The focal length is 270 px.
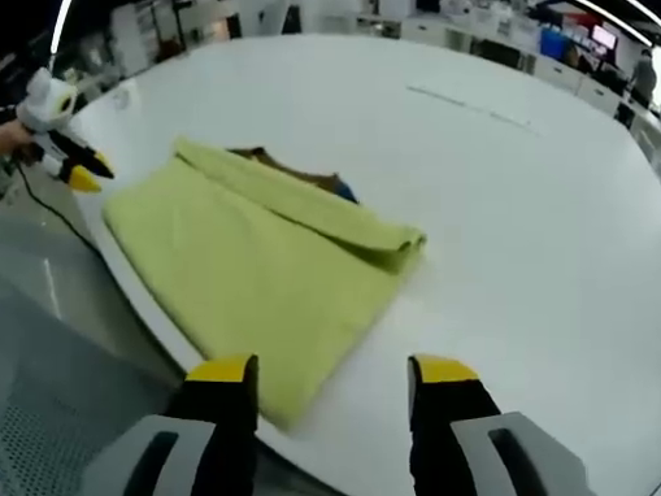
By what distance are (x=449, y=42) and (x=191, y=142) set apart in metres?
2.459

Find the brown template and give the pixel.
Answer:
[314,178]

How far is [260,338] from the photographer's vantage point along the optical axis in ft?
0.590

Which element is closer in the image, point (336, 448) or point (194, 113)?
point (336, 448)

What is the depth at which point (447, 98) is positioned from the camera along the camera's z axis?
44.5cm

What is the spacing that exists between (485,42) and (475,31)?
3.168 feet

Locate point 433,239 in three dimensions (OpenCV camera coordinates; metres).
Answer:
(0.091, -0.007, 0.233)

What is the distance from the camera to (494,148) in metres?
0.327

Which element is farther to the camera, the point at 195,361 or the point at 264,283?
the point at 264,283

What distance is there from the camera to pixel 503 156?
0.315m

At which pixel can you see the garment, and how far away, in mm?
(260, 249), 231 mm

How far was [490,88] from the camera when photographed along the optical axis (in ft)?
1.653

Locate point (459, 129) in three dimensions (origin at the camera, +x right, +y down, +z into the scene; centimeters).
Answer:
(19.7, -18.1, 36.2)

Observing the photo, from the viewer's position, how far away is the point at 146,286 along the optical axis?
215 mm

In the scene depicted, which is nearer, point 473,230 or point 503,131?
point 473,230

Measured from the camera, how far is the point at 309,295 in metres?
0.200

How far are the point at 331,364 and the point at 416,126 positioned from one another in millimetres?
347

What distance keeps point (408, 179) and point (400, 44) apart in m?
0.869

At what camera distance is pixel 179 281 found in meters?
0.213
